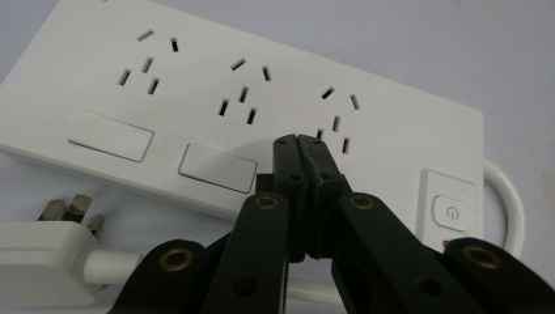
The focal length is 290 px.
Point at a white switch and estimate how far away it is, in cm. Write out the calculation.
Location: (211, 166)
Edge pixels: (213, 184), (222, 152)
Apparent span = sqrt((222 - 213)**2 + (184 - 152)**2) = 33 px
Actual span ~ 1.3 cm
Distance from the camera = focal length * actual span / apparent span = 290 * 1.3 / 33 = 11.4 cm
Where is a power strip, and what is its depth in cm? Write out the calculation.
Location: (153, 97)
Edge pixels: (20, 60), (480, 200)
Apparent span = sqrt((480 - 20)**2 + (200 - 60)**2) = 481 px
Actual span ~ 20.8 cm
Distance from the camera = focal length * actual span / apparent span = 290 * 20.8 / 481 = 12.5 cm
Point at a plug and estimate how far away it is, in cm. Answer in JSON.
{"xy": [56, 266], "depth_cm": 8.5}
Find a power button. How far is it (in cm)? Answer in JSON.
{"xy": [449, 212], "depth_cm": 12.2}
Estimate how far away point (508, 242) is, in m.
0.148
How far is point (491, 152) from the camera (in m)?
0.168
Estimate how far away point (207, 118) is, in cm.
12.1
